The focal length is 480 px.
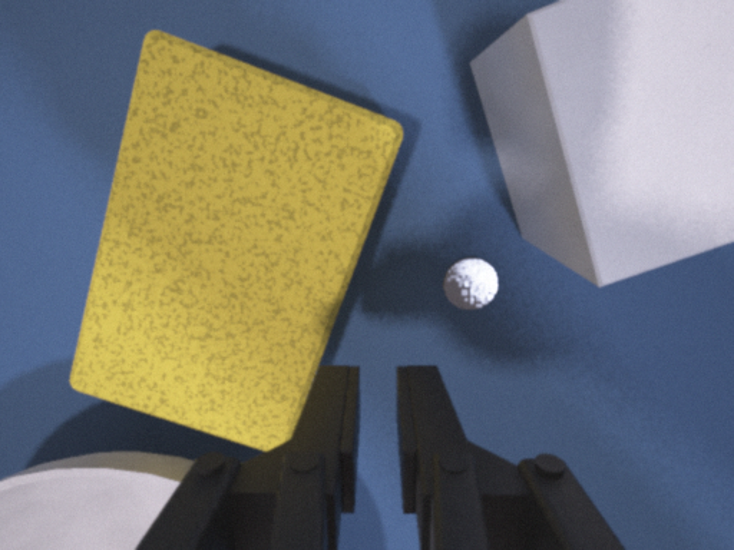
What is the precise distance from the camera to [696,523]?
8.17 inches

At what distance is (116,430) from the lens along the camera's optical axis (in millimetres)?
200

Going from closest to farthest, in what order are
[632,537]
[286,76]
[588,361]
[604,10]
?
[604,10] → [286,76] → [588,361] → [632,537]

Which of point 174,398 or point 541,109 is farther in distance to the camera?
point 174,398

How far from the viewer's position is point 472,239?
176 mm

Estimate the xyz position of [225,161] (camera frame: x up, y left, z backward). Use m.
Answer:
(0.032, 0.039, -0.133)

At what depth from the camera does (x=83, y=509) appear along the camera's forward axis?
203 millimetres

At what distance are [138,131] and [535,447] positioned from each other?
0.609ft

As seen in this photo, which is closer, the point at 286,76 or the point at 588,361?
the point at 286,76

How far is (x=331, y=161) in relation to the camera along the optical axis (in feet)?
0.435

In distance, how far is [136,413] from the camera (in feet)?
0.648

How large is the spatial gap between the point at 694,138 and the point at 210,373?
14.3 cm

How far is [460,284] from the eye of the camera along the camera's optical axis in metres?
0.179

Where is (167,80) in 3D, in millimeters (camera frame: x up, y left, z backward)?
(52, 53, -128)

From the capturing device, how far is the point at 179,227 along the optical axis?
138 millimetres

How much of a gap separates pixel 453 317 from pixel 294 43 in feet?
0.369

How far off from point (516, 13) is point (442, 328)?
11.2 cm
